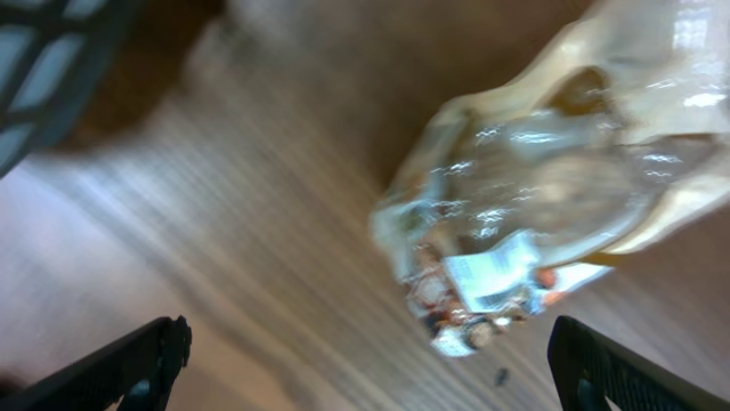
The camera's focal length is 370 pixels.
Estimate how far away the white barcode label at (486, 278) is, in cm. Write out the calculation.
Actual span ≈ 4.4 cm
Edge pixels: (457, 289), (539, 259)
Apparent span = sqrt((539 - 457)^2 + (289 - 259)^2) = 87 px
Depth = focal length * actual span / apparent span = 370 * 4.4 / 87 = 18.7 cm
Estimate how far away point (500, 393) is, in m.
0.231
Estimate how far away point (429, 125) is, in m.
0.181
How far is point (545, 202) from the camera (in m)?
0.160
